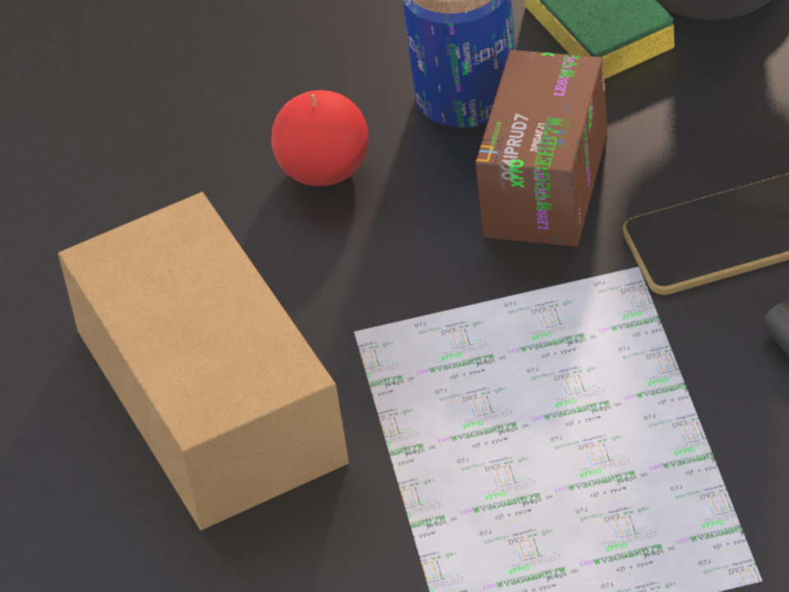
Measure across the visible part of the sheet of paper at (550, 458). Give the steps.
True size ~ 21.0 cm
Edges: (403, 501), (696, 416)
Size in the image = sqrt((696 - 403)**2 + (501 - 416)**2) = 305 px
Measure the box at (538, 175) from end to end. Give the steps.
True size ~ 14.1 cm
Edges: (532, 242), (550, 54)
Size in the image = sqrt((550 - 532)**2 + (242 - 54)**2) = 189 px
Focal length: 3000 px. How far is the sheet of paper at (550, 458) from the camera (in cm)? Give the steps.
Distance from the camera = focal length * true size / size in the image = 3000 * 21.0 / 305 = 206.6 cm
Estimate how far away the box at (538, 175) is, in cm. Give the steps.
Distance from the camera = focal length * true size / size in the image = 3000 * 14.1 / 189 = 223.8 cm
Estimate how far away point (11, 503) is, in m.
2.060
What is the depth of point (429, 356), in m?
2.115
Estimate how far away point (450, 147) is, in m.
2.260
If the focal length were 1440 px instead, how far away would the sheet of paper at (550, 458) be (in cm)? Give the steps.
Distance from the camera = focal length * true size / size in the image = 1440 * 21.0 / 305 = 99.1 cm
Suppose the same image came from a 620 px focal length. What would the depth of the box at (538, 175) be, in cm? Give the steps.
Distance from the camera = focal length * true size / size in the image = 620 * 14.1 / 189 = 46.3 cm
